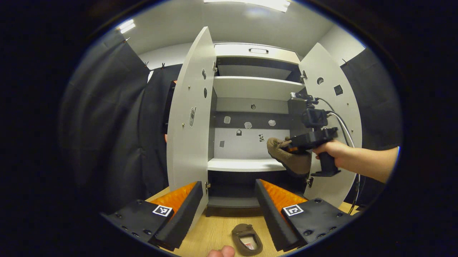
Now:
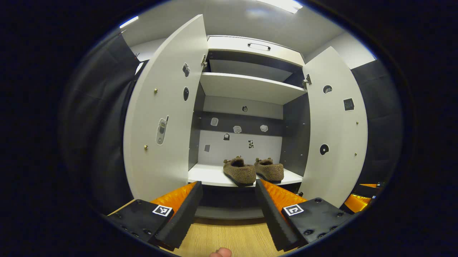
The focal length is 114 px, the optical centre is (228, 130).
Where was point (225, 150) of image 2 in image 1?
[238, 144]
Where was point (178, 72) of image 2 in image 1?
[199, 75]
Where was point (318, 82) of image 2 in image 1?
[312, 76]
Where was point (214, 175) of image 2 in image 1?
[230, 164]
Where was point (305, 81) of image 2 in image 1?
[302, 77]
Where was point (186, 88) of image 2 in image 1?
[205, 88]
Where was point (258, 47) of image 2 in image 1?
[258, 51]
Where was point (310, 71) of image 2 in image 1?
[304, 67]
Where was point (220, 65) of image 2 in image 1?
[227, 70]
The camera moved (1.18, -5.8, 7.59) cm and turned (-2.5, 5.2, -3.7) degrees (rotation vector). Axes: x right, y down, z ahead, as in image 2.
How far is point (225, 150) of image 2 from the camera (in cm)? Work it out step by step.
Match in image 1: (238, 144)
Lens distortion: small
Corrected for the turn = (238, 144) rotated by (2.5, -5.2, 3.7) degrees = (227, 139)
Shift in y = 139 − 150 = -11 px
Pixels from centre = 139 − 130 = 9 px
Depth = (focal length × move down − pixels from centre × move ahead) ÷ shift = (114 × (-5.8) − 9 × 7.59) ÷ (-11) = (-661.2 − 68.31) ÷ (-11) = -729.51 ÷ (-11) = 66.3 cm
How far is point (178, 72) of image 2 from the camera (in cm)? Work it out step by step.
Match in image 1: (199, 75)
Lens distortion: too large to triangulate
Depth ≈ 21.2 cm
